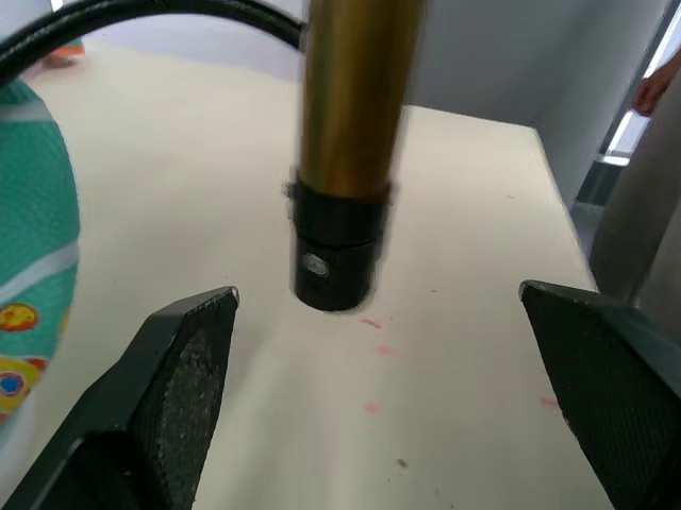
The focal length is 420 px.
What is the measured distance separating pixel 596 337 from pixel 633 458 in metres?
0.019

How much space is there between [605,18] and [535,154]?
61.1 centimetres

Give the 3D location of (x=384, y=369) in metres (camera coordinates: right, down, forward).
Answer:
(0.020, 0.054, 0.191)

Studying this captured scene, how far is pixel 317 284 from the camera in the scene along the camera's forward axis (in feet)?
0.353

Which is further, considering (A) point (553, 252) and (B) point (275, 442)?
(A) point (553, 252)

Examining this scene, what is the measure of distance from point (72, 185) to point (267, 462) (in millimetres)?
112

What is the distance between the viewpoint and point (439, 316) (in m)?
0.224

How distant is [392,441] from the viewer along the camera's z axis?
0.530 feet

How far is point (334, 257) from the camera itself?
10.2 centimetres

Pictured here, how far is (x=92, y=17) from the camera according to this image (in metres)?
0.102

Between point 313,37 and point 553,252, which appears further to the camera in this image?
point 553,252

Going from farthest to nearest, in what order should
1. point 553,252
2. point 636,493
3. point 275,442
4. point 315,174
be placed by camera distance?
point 553,252
point 275,442
point 315,174
point 636,493

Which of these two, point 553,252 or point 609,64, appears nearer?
point 553,252

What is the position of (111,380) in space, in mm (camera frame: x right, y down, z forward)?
(-33, 19, 60)

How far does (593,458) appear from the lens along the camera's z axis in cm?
7.4

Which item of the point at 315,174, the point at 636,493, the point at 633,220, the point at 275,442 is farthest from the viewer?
the point at 633,220

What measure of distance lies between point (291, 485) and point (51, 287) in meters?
0.100

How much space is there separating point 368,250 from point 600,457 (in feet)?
0.199

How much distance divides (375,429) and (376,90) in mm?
132

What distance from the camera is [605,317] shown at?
0.073 meters

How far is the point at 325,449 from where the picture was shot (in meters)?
0.156

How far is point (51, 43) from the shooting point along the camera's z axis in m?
0.102

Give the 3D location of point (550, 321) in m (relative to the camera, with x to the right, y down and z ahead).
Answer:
(0.045, 0.015, 0.089)
